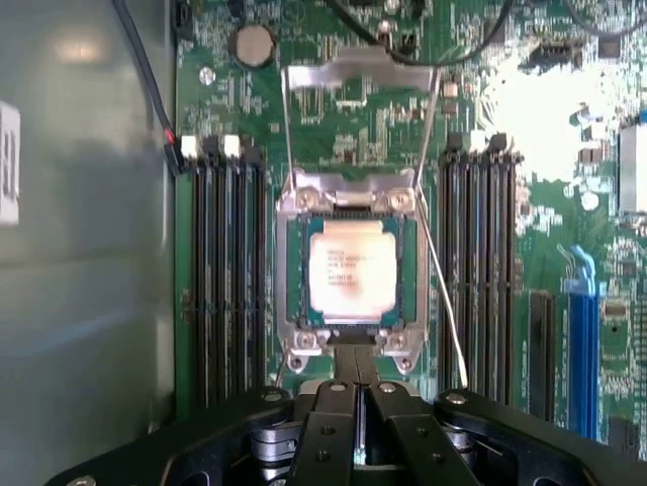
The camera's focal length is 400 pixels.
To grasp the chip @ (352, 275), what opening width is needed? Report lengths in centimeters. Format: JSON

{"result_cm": 4.3}

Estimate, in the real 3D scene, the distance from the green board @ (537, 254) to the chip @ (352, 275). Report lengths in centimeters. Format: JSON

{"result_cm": 9.6}

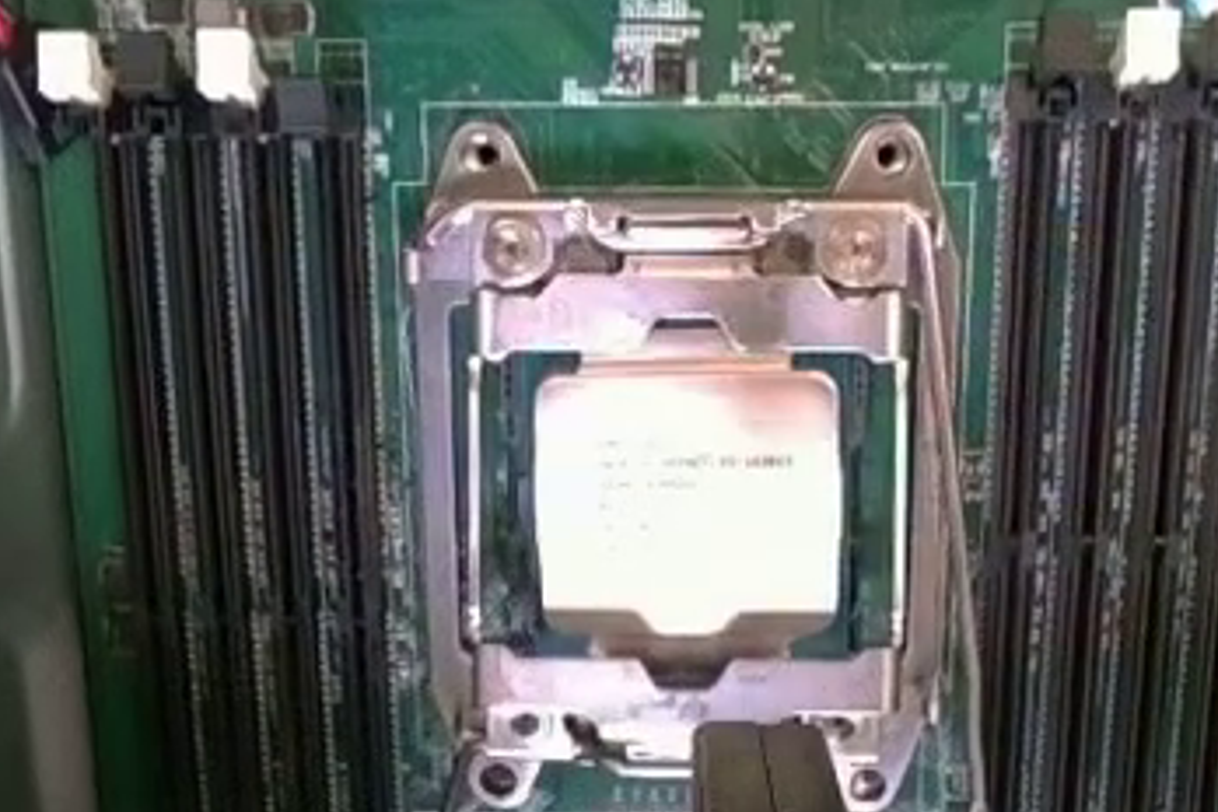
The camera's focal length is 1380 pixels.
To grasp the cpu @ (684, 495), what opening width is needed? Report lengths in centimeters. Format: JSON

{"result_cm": 4.3}

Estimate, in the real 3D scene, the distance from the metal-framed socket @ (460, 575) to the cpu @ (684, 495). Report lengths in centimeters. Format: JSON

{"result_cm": 3.7}

